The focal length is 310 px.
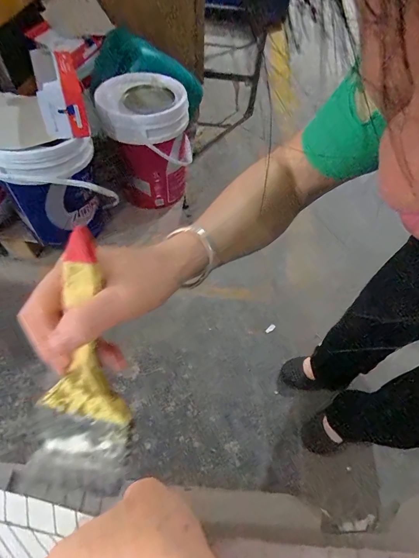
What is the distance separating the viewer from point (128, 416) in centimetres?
22.1

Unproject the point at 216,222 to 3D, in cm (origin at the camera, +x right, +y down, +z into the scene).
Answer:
(0.6, -5.4, 29.6)

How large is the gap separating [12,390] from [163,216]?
2.671ft

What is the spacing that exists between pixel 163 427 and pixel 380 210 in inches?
41.13

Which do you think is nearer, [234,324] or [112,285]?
[112,285]

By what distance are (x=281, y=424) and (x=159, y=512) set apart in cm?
91.7

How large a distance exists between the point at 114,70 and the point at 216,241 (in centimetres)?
137.5

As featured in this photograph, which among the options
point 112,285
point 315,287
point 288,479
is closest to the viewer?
point 112,285

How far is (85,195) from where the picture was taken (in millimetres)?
980

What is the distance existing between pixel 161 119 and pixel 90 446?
0.975 m

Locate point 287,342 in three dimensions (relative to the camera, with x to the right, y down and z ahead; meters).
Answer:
(0.284, 0.231, 1.132)

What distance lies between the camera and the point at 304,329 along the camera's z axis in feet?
3.793

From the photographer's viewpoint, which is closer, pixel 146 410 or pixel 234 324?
pixel 146 410

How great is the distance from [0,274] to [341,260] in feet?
4.294

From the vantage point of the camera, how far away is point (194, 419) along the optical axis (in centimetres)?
95.6

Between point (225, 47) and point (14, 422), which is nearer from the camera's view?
point (14, 422)

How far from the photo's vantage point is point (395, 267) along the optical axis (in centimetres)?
66.5

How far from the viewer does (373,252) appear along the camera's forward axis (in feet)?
3.777

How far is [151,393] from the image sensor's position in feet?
3.113

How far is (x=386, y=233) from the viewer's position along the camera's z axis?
113.4 centimetres

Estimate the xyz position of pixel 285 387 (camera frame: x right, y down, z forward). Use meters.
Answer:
(0.250, 0.359, 1.025)

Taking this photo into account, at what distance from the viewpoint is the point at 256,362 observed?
1091 millimetres

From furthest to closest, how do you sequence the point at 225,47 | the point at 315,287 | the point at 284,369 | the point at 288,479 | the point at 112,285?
1. the point at 225,47
2. the point at 315,287
3. the point at 284,369
4. the point at 288,479
5. the point at 112,285
